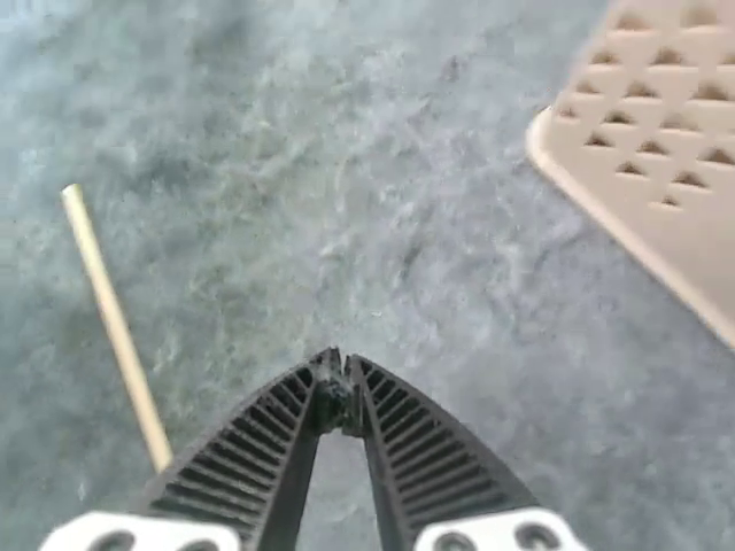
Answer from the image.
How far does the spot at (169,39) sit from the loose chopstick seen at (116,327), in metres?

Around 0.133 m

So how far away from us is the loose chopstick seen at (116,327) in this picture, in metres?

Around 0.202 m

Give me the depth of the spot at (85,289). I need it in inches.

Around 8.1 in

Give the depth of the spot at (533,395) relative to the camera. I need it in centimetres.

Around 20.0 cm

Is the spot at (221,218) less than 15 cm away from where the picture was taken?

No

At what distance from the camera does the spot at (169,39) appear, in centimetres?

Around 23.8 cm

